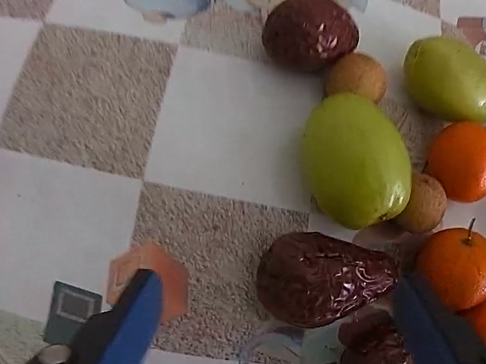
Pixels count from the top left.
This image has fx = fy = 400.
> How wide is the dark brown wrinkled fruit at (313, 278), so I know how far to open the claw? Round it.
3 cm.
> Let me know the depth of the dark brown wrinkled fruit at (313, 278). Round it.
12 cm.
